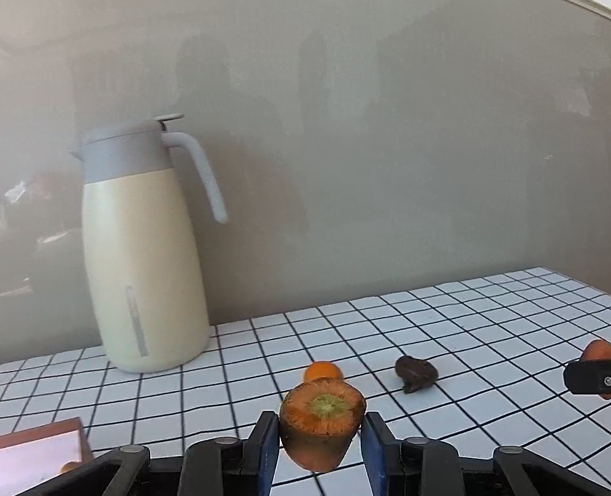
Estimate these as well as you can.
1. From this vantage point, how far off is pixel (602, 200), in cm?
It's 74.5 cm away.
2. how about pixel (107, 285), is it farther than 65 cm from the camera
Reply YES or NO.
NO.
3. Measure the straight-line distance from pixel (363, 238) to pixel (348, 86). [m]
I get 0.225 m.
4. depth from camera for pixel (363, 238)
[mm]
Roughly 628 mm from the viewpoint.
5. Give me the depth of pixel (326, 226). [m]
Maybe 0.611 m.
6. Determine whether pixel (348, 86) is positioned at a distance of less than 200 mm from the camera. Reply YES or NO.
NO.
